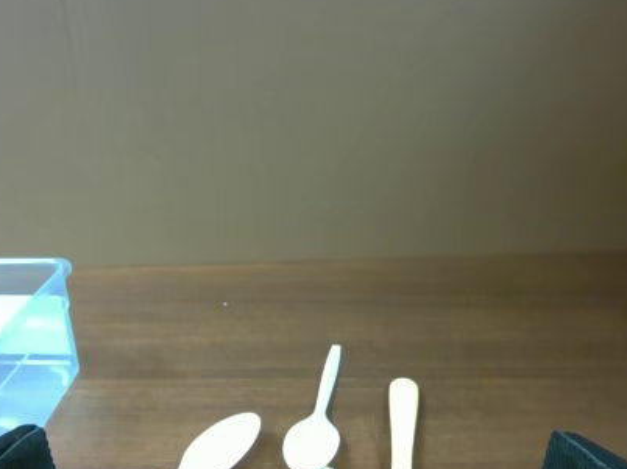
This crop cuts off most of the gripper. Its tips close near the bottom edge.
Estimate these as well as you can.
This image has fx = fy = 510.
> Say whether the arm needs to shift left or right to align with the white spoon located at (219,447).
Left
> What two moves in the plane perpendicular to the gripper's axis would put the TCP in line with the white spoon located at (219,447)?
Left by 54 millimetres, down by 185 millimetres
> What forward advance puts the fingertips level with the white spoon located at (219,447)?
191 millimetres
